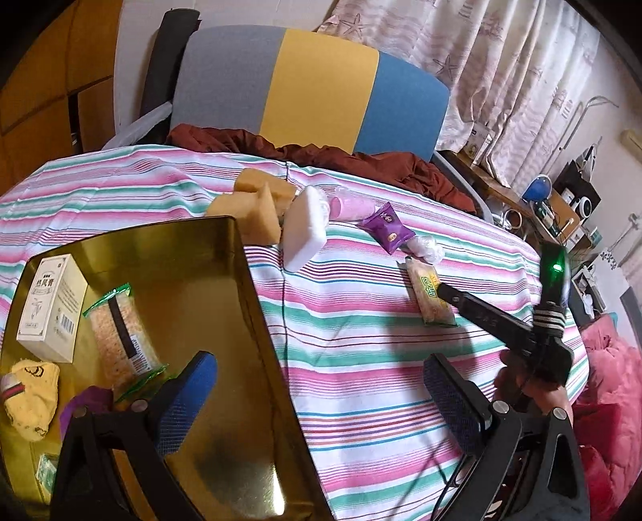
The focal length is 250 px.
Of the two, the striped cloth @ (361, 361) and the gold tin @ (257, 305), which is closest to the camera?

The gold tin

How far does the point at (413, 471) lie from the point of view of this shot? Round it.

16 centimeters

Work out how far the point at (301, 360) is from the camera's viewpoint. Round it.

20 centimeters

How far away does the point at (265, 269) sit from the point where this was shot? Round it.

26 centimeters

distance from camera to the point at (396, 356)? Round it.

24 centimeters

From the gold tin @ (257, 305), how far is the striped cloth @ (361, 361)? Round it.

11 centimeters

